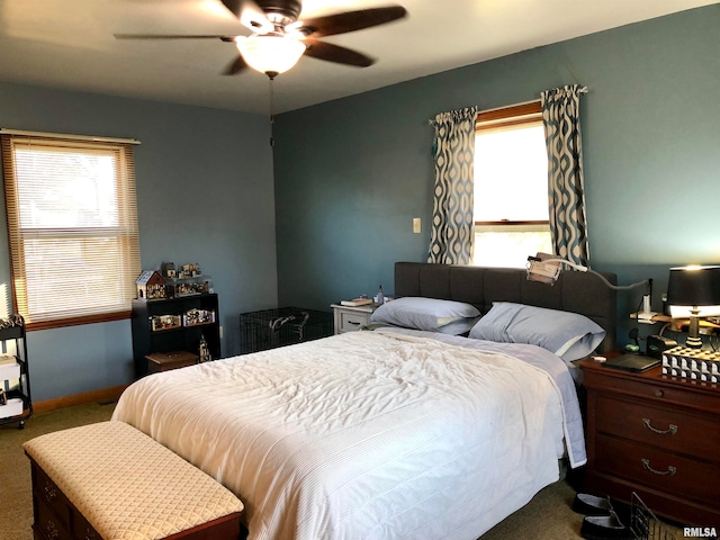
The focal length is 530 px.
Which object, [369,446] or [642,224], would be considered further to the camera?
[642,224]

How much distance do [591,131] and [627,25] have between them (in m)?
0.60

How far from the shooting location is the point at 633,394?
2562 mm

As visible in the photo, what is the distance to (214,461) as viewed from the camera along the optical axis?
2.01m

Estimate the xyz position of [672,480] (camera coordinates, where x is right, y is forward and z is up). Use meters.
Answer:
(1.45, 2.47, -0.98)

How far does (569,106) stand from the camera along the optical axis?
3262mm

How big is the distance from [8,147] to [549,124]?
3889mm

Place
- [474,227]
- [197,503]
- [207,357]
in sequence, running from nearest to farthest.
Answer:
[197,503], [474,227], [207,357]

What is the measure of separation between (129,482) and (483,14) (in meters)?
2.75

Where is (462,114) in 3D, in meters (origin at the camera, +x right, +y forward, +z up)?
(0.74, 3.82, 1.12)

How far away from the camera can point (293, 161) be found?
211 inches

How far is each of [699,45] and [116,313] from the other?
14.9 ft

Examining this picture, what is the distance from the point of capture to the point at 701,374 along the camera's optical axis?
239cm

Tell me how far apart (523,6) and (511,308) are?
171 centimetres

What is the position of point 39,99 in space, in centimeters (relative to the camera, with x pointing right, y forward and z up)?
(-250, 415, 133)

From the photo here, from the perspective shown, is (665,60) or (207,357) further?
(207,357)

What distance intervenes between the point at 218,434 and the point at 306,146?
12.0 ft

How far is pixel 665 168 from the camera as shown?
2969 millimetres

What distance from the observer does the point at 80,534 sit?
1880 mm

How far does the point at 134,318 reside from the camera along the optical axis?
4.66 m

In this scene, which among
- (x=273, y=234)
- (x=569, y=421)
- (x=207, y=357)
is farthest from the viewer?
(x=273, y=234)

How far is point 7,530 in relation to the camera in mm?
2592

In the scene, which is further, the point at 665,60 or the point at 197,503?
the point at 665,60
